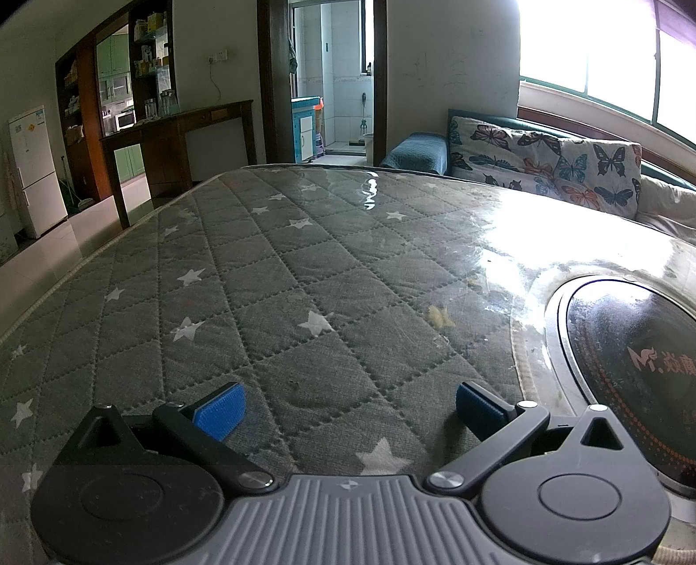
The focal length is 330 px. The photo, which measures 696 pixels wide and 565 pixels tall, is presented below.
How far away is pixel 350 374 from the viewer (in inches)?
6.48

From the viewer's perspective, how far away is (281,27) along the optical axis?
1.747 meters

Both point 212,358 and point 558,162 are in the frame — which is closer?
point 212,358

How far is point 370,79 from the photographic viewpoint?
340.1 cm

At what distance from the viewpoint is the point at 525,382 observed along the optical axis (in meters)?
0.156

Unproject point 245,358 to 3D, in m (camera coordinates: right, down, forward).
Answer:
(-0.057, 0.042, 0.173)

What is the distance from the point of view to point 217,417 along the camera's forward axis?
0.108m

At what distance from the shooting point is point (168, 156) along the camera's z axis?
246.0cm

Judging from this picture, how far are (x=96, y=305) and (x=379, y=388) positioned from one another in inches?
9.34

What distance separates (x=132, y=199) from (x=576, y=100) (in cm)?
401.9

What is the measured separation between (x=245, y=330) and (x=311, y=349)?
4.5 centimetres

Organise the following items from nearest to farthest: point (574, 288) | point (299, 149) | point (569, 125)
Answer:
point (574, 288) < point (569, 125) < point (299, 149)

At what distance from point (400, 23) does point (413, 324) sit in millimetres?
2037

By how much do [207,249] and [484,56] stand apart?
1.978 metres

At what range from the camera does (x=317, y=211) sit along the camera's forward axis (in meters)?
0.350

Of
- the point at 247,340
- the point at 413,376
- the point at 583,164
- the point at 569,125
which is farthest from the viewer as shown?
the point at 569,125

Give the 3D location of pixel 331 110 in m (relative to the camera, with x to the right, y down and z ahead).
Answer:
(-0.214, -2.165, 3.715)

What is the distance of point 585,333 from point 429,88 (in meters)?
1.911

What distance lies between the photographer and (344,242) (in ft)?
0.941

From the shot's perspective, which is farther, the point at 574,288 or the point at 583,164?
the point at 583,164

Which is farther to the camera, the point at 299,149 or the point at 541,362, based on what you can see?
the point at 299,149

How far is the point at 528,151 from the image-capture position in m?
1.418

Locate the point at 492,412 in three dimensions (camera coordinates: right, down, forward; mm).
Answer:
(53, 47, 105)
